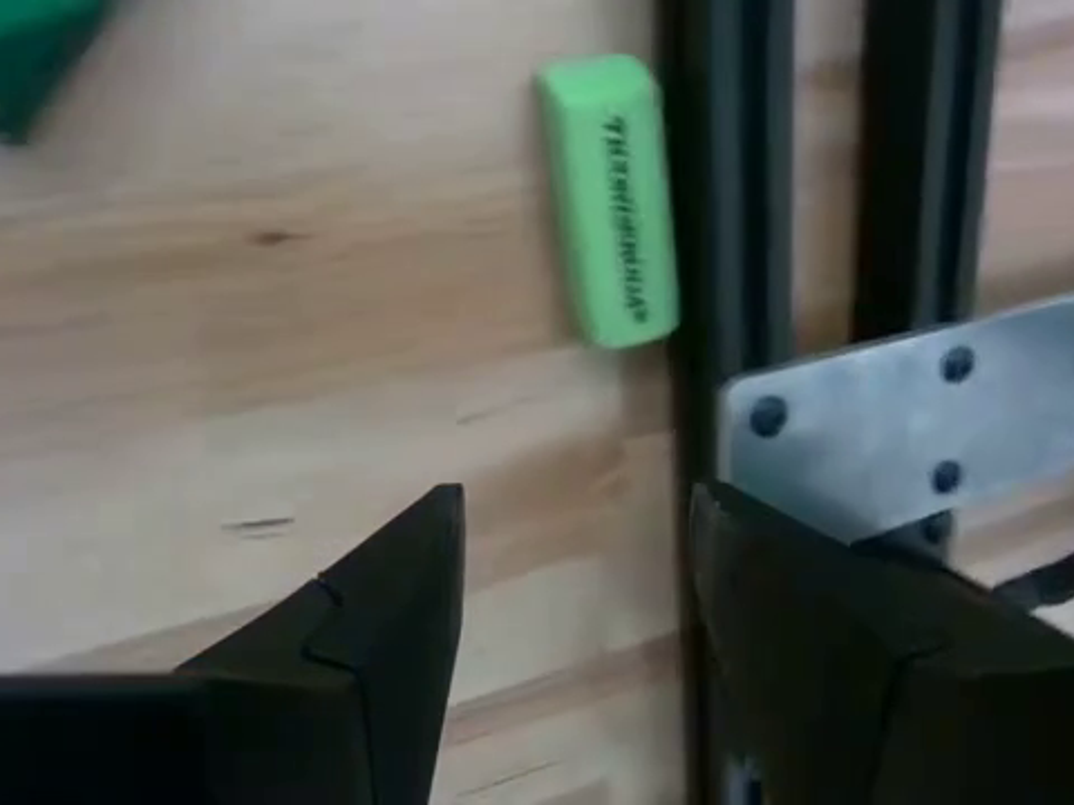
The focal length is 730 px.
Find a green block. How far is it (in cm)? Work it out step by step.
Position in the image: (609, 202)
Edges: (594, 58), (630, 348)
Span in pixels = √((630 - 594)² + (348 - 58)²) = 292 px
Physical span ≈ 6.0 cm
Depth = focal length · physical span / span in pixels = 730 · 6.0 / 292 = 15.0 cm
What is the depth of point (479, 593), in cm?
17.8
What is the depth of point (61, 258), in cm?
13.0
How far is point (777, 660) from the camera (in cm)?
8.6
